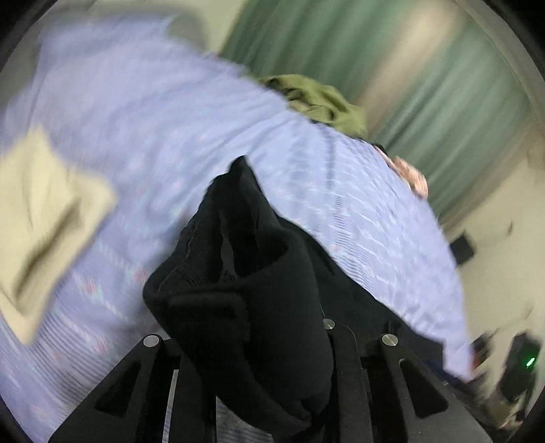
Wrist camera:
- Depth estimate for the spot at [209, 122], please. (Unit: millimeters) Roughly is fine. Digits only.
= 428
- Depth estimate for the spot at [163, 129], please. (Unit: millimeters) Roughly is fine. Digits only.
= 349
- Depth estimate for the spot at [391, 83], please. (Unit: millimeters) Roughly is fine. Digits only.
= 1281
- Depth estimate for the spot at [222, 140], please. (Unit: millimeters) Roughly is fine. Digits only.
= 400
